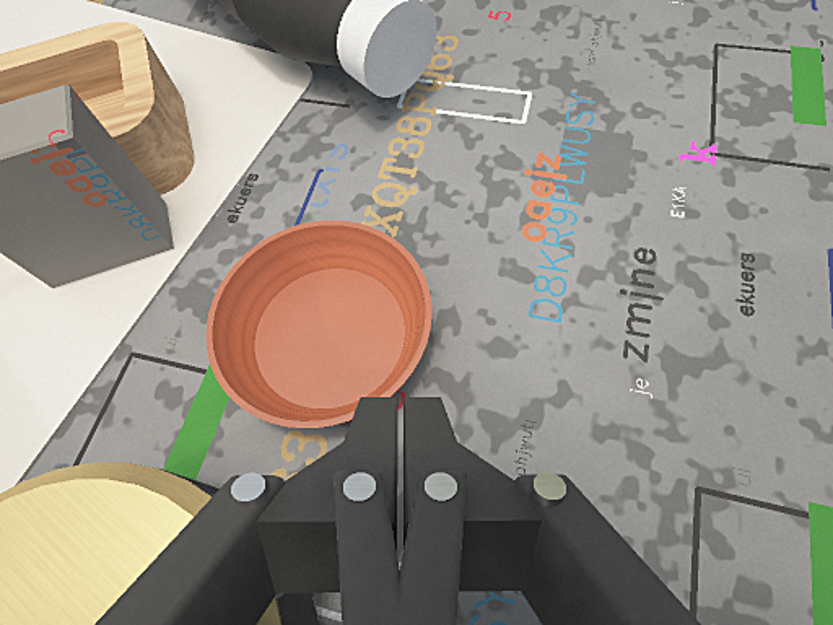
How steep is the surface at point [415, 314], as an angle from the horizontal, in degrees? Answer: 63
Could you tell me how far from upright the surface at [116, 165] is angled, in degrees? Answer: 0
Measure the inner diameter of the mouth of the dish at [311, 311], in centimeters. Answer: 5.7
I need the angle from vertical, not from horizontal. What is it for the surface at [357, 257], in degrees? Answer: 29
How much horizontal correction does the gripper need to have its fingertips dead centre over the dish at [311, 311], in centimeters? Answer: 4.6
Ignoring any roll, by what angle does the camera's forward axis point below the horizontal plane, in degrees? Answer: 64
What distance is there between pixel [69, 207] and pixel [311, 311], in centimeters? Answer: 6.9
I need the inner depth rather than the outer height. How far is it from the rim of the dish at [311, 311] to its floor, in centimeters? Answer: 1.3
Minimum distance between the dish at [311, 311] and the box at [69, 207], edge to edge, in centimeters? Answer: 3.1
